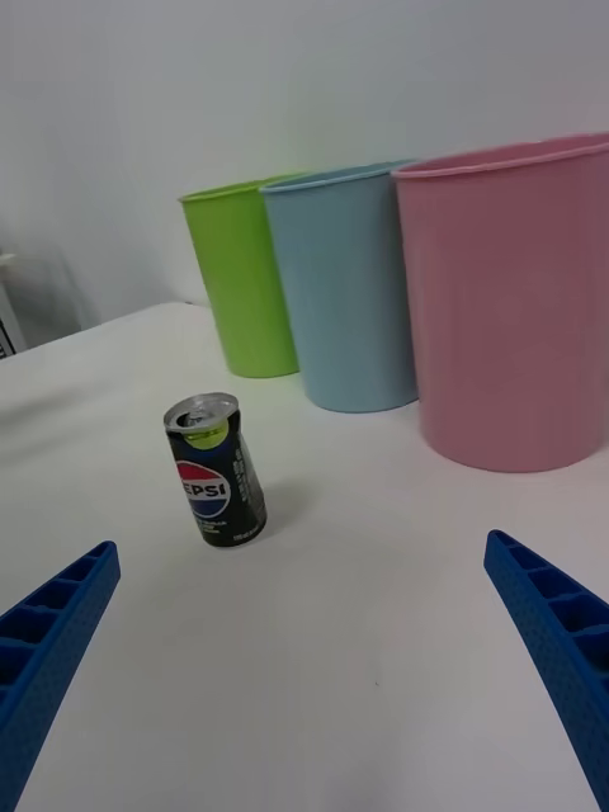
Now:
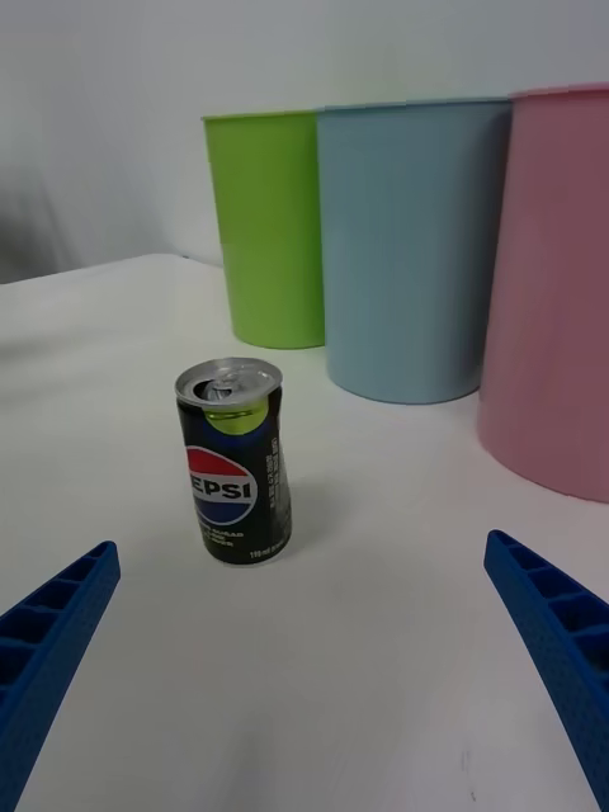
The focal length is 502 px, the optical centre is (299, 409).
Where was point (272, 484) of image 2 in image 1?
[241, 482]
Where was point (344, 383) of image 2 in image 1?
[316, 401]
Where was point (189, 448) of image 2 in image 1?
[178, 463]
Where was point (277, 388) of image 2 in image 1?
[235, 412]
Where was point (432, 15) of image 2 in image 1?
[354, 95]
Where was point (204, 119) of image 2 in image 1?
[181, 201]
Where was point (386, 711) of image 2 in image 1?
[326, 632]
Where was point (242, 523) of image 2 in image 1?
[224, 514]
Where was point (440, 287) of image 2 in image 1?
[376, 316]
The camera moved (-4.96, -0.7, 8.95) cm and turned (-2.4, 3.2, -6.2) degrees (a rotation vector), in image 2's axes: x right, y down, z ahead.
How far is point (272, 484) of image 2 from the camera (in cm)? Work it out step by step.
Match in image 1: (241, 482)
Lens distortion: small
With the camera's turn undone = (241, 482) rotated by (2.4, -3.2, 6.2) degrees = (206, 453)
Disparity in x = 206 - 272 = -66 px
Pixels from centre = 206 - 299 = -93 px
Depth = (focal length * move right - pixels from centre * move ahead) / disparity = (502 * (-4.96) - (-93) * 8.95) / (-66) = (-2489.92 - (-832.35)) / (-66) = -1657.57 / (-66) = 25.1 cm
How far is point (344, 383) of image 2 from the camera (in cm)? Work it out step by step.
Match in image 1: (316, 401)
Lens distortion: small
With the camera's turn undone = (316, 401) rotated by (2.4, -3.2, 6.2) degrees = (290, 380)
Disparity in x = 290 - 344 = -54 px
Pixels from centre = 290 - 299 = -9 px
Depth = (focal length * move right - pixels from centre * move ahead) / disparity = (502 * (-4.96) - (-9) * 8.95) / (-54) = (-2489.92 - (-80.55)) / (-54) = -2409.37 / (-54) = 44.6 cm
